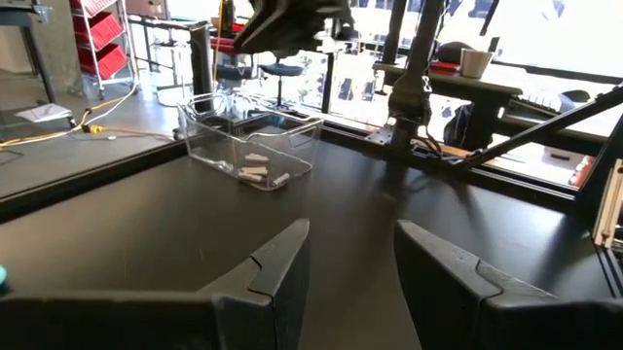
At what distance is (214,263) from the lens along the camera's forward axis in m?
0.385

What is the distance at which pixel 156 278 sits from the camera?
353mm

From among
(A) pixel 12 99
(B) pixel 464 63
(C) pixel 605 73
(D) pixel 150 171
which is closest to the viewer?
(D) pixel 150 171

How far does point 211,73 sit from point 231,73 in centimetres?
129.4

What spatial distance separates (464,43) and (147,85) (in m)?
4.164

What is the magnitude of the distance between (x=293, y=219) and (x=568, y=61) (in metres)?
3.265

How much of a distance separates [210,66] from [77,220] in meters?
2.280

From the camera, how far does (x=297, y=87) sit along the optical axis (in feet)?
12.063

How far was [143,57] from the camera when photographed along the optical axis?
13.018 ft

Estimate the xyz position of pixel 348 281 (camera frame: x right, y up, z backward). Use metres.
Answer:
(0.042, -0.125, -0.383)

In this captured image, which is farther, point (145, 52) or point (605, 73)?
point (145, 52)

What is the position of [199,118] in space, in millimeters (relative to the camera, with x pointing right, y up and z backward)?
(-248, 130, -674)

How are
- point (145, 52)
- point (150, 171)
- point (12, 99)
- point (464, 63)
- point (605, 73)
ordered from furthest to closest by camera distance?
point (145, 52) > point (12, 99) > point (605, 73) > point (464, 63) > point (150, 171)

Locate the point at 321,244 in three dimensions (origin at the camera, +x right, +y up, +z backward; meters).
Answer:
(0.010, -0.092, -0.439)

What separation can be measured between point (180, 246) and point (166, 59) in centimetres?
408.0

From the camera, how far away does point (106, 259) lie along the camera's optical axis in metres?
0.371

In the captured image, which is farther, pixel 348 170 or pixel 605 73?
pixel 605 73

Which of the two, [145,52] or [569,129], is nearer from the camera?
[569,129]

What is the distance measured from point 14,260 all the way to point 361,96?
3.128 m

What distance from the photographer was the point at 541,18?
2690 mm

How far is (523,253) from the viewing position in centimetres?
46.6

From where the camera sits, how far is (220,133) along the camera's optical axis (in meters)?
0.557

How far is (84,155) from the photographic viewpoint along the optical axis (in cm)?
248.4
